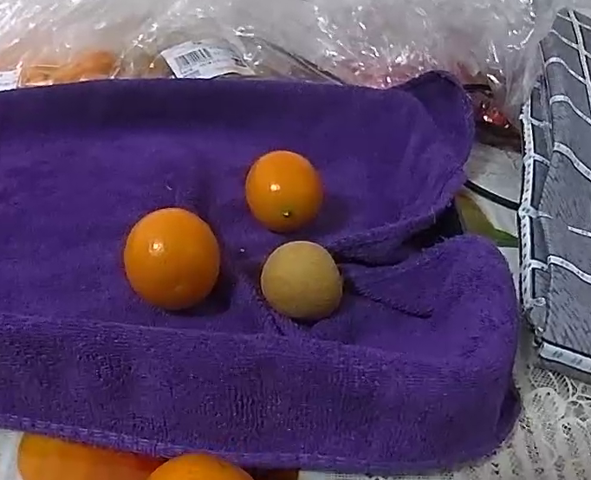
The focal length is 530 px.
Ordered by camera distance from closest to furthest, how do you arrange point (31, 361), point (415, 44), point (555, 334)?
point (31, 361), point (555, 334), point (415, 44)

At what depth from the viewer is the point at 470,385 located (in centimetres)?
12.3

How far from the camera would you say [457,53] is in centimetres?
30.8

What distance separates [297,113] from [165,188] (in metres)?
0.088

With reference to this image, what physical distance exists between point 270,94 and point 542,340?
7.60 inches

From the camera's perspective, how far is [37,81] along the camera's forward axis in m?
0.333

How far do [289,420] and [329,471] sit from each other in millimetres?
24

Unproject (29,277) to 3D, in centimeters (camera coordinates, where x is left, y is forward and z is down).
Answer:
(10.5, 19.3, 1.2)

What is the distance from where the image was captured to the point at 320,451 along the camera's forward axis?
0.421 ft

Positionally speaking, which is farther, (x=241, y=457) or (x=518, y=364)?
(x=518, y=364)

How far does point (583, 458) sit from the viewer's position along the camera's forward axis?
0.142 meters

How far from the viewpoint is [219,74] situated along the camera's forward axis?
335mm

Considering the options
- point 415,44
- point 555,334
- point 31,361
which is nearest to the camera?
point 31,361

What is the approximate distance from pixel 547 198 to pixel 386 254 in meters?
0.102

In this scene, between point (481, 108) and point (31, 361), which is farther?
point (481, 108)

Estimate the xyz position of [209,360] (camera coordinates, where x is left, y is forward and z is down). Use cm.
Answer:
(2.0, 12.3, 2.8)

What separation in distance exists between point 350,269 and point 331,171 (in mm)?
92

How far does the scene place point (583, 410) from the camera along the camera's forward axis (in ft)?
0.519

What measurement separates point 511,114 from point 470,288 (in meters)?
0.189

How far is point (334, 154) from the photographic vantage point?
0.280m

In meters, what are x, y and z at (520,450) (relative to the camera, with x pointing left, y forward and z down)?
(-0.072, 0.146, 0.060)

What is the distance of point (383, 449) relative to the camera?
12.6cm

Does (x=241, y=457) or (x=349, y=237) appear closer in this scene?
(x=241, y=457)
